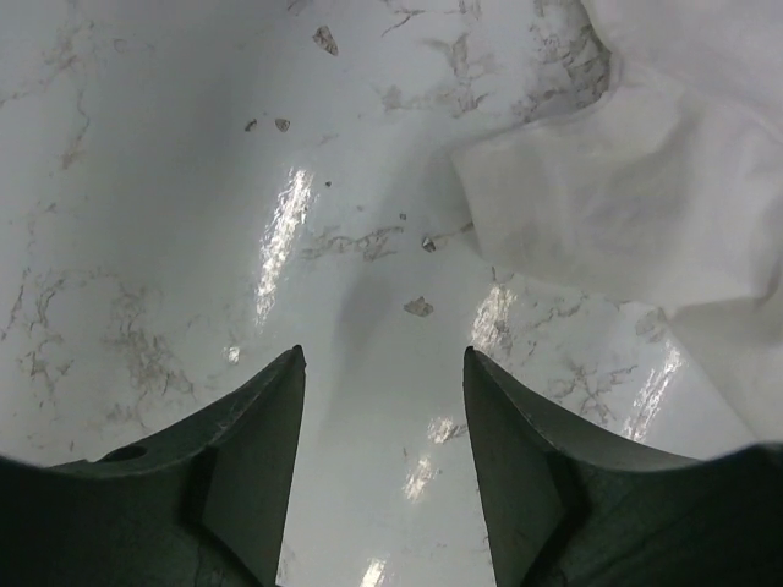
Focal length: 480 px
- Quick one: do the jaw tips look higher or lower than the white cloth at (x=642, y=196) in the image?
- In the image, the jaw tips appear lower than the white cloth at (x=642, y=196).
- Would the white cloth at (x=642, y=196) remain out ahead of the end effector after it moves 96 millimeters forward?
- Nope.
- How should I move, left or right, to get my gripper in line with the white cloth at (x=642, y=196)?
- The white cloth at (x=642, y=196)? right.
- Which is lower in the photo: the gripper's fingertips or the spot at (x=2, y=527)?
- The spot at (x=2, y=527) is lower in the photo.
